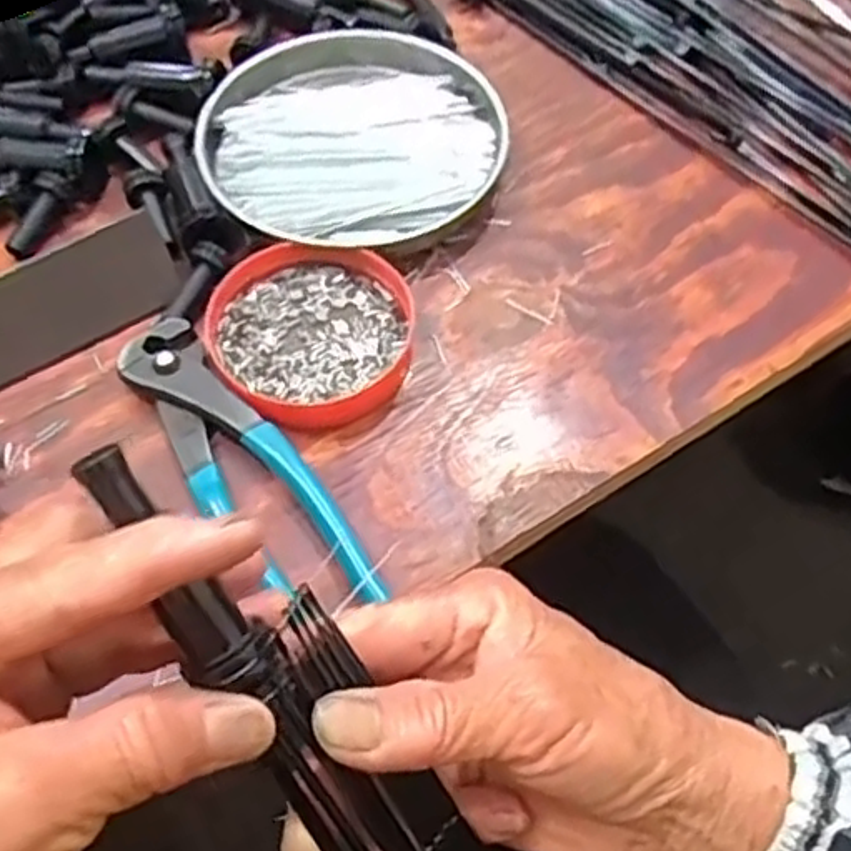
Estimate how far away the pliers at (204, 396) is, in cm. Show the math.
Edge pixels: (152, 325), (367, 603)
Actual span parallel to the image plane: about 12.9 cm
Apparent span = sqrt((367 - 152)^2 + (603 - 325)^2) = 351 px
Focal length: about 950 px
Distance = focal length * actual span / apparent span = 950 * 12.9 / 351 = 34.9 cm
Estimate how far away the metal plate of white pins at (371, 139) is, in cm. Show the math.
Edge pixels: (194, 139), (509, 139)
Actual span parallel to the image plane: about 14.1 cm
Apparent span = 509 - 194 = 315 px
Distance = focal length * actual span / apparent span = 950 * 14.1 / 315 = 42.5 cm
